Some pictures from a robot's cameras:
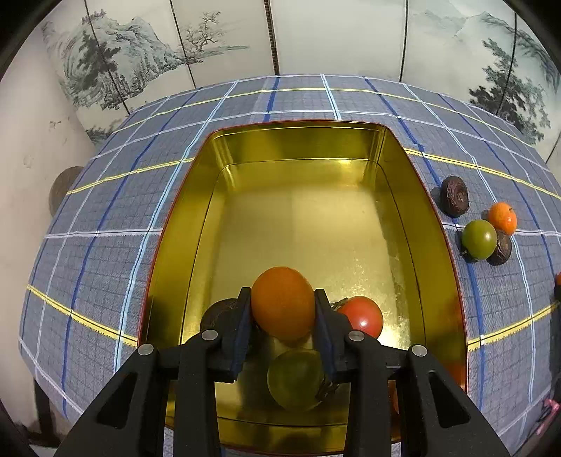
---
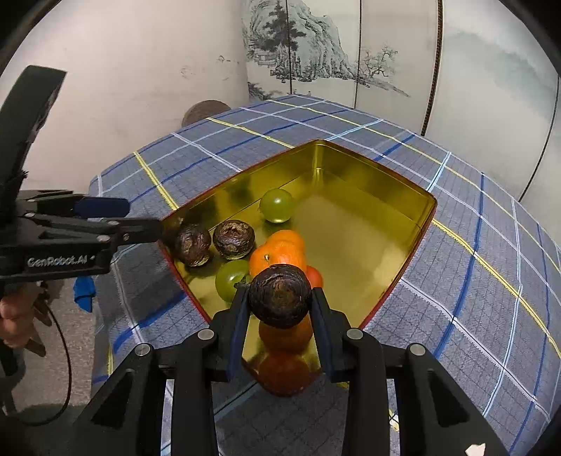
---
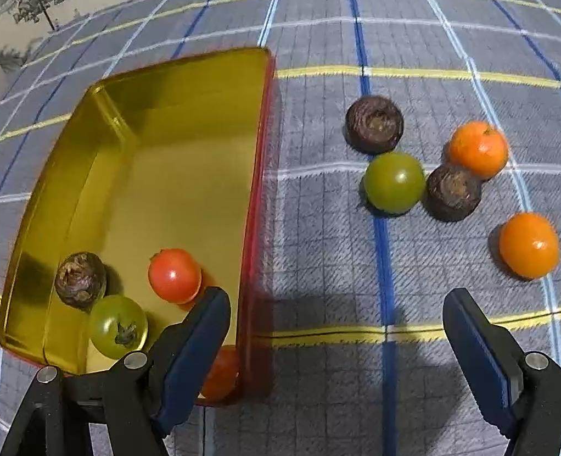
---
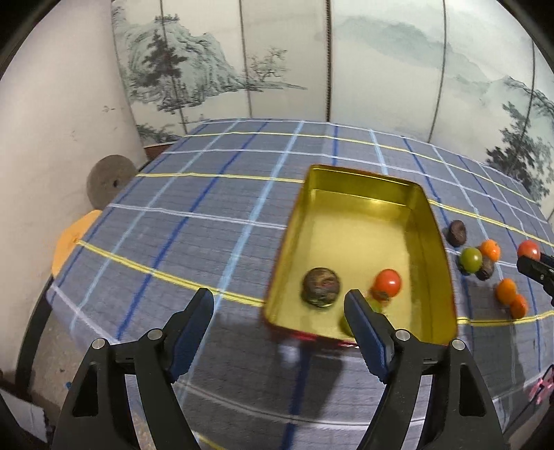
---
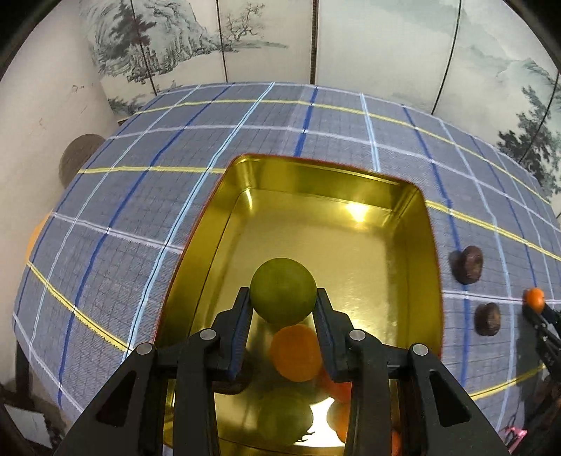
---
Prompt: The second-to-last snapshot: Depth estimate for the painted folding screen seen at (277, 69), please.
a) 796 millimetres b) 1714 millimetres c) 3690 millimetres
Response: a

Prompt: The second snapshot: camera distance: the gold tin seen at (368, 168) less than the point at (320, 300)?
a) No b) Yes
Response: a

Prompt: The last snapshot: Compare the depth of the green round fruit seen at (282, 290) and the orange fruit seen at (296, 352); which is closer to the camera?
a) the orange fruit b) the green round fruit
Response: b

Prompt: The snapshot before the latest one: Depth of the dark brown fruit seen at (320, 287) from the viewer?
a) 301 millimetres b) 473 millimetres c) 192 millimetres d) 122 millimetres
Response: c

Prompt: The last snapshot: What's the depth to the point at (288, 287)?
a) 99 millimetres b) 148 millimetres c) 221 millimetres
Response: a

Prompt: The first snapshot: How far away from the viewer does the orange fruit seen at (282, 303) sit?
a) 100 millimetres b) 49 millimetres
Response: a

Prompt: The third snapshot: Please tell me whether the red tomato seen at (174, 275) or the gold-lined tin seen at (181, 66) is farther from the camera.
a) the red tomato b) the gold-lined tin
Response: b

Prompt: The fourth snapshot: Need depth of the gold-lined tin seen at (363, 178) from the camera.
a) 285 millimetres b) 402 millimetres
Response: a

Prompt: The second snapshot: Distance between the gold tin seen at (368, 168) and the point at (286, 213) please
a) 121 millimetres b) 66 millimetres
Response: a

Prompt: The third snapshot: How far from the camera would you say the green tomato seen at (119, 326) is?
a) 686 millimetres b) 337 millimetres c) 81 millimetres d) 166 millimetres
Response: d

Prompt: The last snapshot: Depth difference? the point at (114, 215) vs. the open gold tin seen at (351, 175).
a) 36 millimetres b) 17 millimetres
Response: a

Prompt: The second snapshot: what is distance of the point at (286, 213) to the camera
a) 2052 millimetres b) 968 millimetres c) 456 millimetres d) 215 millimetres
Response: d

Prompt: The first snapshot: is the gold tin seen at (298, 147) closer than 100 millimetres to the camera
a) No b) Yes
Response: a

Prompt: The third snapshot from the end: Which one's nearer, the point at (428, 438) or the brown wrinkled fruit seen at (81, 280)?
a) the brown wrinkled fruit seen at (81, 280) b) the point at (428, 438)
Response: b

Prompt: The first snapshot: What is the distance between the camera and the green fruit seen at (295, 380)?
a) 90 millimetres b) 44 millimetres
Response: a

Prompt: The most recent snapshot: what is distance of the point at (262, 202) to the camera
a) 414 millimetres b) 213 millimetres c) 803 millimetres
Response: b

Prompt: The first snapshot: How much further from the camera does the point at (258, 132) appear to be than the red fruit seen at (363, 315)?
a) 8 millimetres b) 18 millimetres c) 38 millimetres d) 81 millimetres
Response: d

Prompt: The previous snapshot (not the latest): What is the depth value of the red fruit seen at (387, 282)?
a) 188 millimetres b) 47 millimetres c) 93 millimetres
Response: a

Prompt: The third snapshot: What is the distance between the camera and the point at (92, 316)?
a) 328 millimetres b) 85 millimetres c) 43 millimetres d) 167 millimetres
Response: d

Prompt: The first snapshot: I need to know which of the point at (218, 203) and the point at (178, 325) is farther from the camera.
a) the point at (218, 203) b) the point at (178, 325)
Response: a

